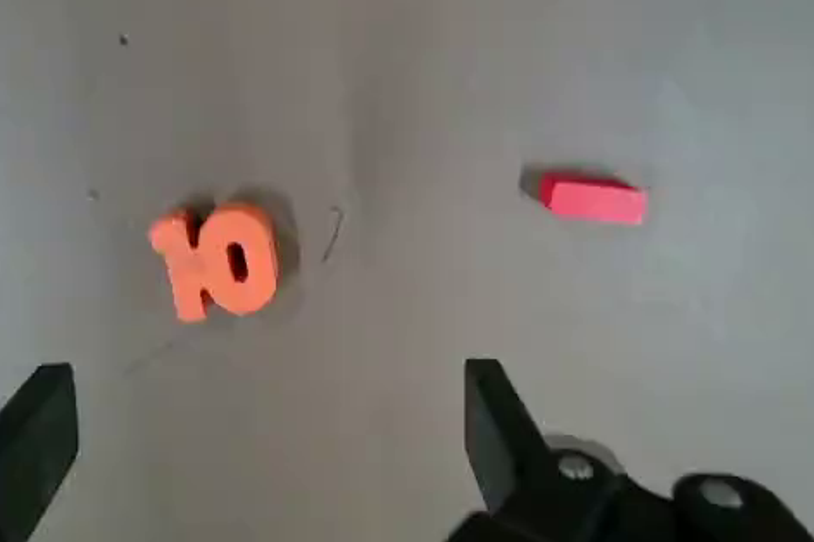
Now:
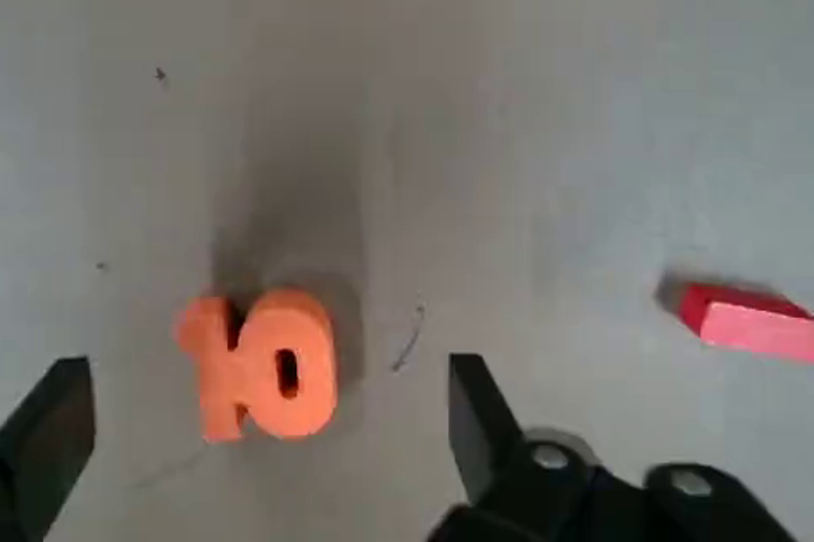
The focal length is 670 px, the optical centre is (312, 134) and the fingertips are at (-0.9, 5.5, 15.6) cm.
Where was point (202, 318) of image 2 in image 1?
[170, 225]
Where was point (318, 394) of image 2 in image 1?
[262, 276]
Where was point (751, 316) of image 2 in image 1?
[588, 192]
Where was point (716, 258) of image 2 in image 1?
[563, 151]
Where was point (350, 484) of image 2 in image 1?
[297, 350]
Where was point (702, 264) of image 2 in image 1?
[552, 157]
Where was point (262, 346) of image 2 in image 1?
[216, 243]
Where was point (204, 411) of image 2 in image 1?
[176, 298]
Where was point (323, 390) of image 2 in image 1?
[266, 273]
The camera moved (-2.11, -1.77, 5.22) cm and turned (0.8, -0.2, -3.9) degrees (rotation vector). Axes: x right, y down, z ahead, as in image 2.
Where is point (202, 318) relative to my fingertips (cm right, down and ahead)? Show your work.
Same point in image 1: (170, 225)
Lens distortion: small
Corrected for the turn = (170, 225) rotated by (-0.8, 0.2, 3.9) degrees = (166, 225)
Shift in y = 225 − 318 = -93 px
Pixels from centre = 225 − 134 = 91 px
Depth = (focal length × move down − pixels from centre × move ahead) / shift = (670 × (-1.77) − 91 × 5.22) / (-93) = (-1185.9 − 475.02) / (-93) = -1660.92 / (-93) = 17.9 cm
Right of the camera = (x − centre x) × depth / focal length = (202 − 312) × 17.9 / 670 = -2.9 cm
Down from the camera = (y − centre y) × depth / focal length = (318 − 134) × 17.9 / 670 = 4.9 cm
From the fingertips = (right, down, depth) − fingertips = (-2.9, 4.9, 17.9) − (-0.9, 5.5, 15.6) = (-2.0, -0.6, 2.3) cm
Would the fingertips close on that exact spot? no
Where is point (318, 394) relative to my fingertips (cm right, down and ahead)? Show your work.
Same point in image 1: (262, 276)
Lens distortion: small
Corrected for the turn = (262, 276) rotated by (-0.8, 0.2, 3.9) degrees = (254, 282)
Shift in y = 282 − 394 = -112 px
Pixels from centre = 282 − 134 = 148 px
Depth = (focal length × move down − pixels from centre × move ahead) / shift = (670 × (-1.77) − 148 × 5.22) / (-112) = (-1185.9 − 772.56) / (-112) = -1958.46 / (-112) = 17.5 cm
Right of the camera = (x − centre x) × depth / focal length = (318 − 312) × 17.5 / 670 = 0.2 cm
Down from the camera = (y − centre y) × depth / focal length = (394 − 134) × 17.5 / 670 = 6.8 cm
From the fingertips = (right, down, depth) − fingertips = (0.2, 6.8, 17.5) − (-0.9, 5.5, 15.6) = (1.1, 1.3, 1.9) cm
Would the fingertips close on that exact spot? no
